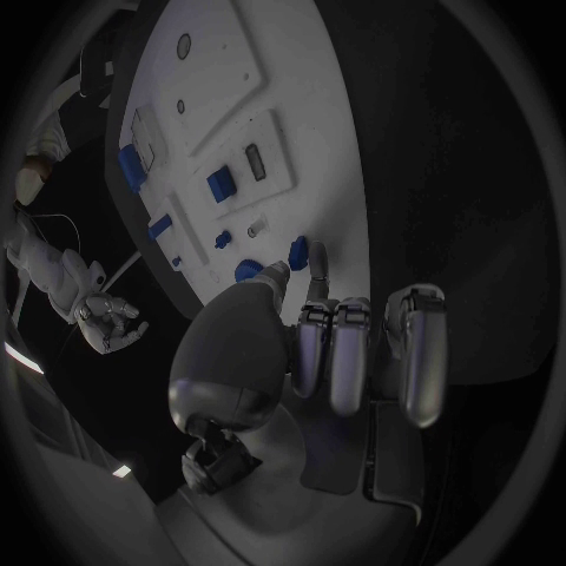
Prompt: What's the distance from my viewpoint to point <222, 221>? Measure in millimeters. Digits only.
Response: 180

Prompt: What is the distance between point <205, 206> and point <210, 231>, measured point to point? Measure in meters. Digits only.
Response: 0.032

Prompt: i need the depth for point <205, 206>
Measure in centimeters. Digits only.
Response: 17.6

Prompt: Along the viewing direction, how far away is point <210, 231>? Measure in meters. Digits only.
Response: 0.201

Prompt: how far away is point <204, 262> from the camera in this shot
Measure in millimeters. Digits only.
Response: 237

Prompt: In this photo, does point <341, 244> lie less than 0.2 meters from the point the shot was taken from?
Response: Yes

